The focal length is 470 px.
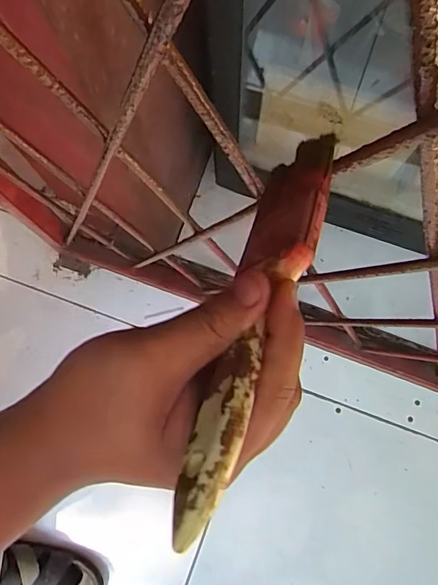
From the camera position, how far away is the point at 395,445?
752 millimetres

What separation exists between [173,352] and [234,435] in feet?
0.129

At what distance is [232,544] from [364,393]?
1.065 ft

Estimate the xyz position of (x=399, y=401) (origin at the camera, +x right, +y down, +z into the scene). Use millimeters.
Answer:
(297, 179, 766)

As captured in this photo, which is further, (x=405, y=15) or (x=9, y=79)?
(x=405, y=15)

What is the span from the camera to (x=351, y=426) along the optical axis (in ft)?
2.524

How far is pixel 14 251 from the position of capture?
86.3cm

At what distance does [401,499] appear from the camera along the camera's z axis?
0.730 metres

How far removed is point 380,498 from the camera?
0.736m

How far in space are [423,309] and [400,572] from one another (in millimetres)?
397

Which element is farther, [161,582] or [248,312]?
[161,582]

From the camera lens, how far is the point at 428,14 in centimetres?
14.2

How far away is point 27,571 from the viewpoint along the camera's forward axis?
69.6 cm

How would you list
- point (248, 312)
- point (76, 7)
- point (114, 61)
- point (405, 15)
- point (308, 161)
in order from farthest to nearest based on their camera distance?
1. point (405, 15)
2. point (114, 61)
3. point (76, 7)
4. point (308, 161)
5. point (248, 312)

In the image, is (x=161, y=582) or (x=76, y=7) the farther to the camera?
(x=161, y=582)

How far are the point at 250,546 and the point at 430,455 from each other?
1.053ft

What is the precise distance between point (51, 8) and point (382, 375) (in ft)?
2.276

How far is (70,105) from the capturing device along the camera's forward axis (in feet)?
0.983

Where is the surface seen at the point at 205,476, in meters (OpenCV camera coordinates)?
(-0.004, 0.061, 0.154)

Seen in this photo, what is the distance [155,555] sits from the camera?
751mm

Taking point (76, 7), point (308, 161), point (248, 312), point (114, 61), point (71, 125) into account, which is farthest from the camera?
point (71, 125)

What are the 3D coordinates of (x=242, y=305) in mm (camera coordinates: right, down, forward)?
(9, 5, 185)

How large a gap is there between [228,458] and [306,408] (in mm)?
651
